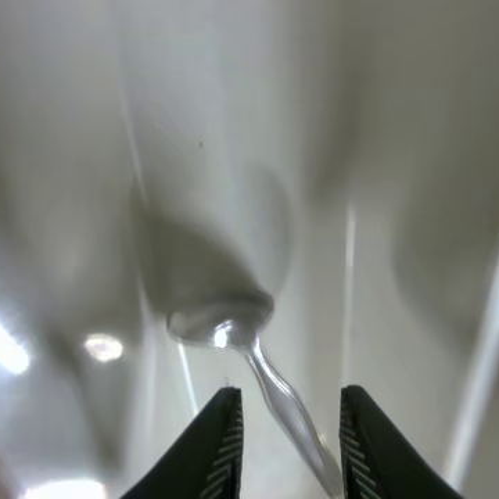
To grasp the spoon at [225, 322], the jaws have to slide left.
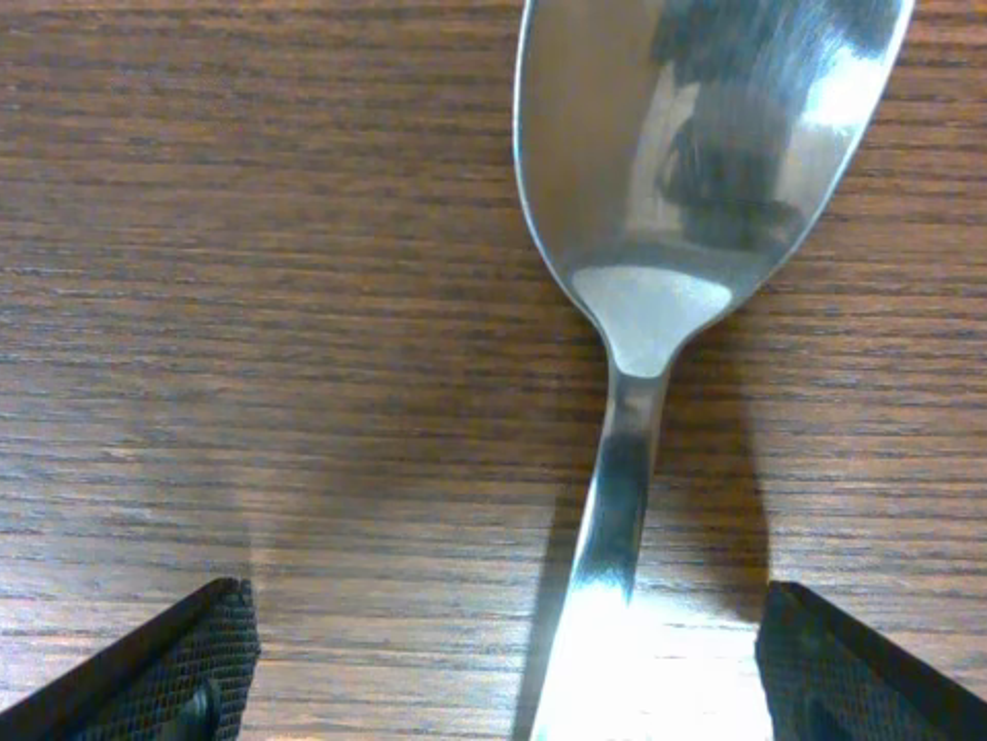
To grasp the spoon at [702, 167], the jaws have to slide right.
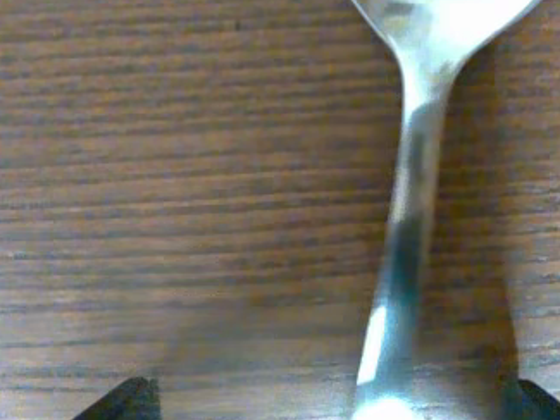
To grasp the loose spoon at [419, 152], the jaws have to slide right.
